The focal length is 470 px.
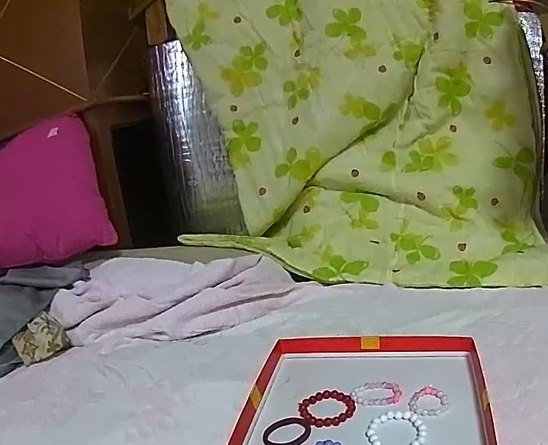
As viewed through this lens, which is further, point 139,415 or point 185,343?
point 185,343

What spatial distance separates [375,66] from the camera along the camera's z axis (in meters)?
1.03

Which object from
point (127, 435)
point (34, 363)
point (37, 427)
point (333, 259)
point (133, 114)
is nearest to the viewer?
point (127, 435)

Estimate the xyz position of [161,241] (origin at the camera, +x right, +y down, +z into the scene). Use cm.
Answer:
(-31.8, 4.5, 131.3)

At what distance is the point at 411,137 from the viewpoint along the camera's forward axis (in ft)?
3.47

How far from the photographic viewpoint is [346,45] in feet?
3.37

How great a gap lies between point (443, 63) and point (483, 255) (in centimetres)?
46.0

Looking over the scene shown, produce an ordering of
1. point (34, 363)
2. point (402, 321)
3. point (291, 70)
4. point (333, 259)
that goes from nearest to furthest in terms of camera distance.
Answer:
point (402, 321) → point (34, 363) → point (333, 259) → point (291, 70)

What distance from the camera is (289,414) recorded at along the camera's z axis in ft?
1.63

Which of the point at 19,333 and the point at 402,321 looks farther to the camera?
the point at 19,333

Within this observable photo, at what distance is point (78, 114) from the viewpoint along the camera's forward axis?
1.09 m

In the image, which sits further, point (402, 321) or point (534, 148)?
point (534, 148)

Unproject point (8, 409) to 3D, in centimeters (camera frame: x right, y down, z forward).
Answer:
(-43.0, 26.2, 61.6)

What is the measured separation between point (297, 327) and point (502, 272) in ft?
1.29

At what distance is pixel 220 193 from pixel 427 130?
0.56 meters

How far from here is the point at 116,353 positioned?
0.75 m

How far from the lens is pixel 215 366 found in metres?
0.64

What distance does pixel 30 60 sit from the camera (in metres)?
1.10

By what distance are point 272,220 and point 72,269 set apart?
18.99 inches

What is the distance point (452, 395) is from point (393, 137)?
28.16 inches

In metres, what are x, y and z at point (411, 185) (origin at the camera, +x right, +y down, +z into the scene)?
(0.293, -0.088, 0.995)

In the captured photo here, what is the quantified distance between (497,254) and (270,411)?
2.004 feet

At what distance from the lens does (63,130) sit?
1.04 metres
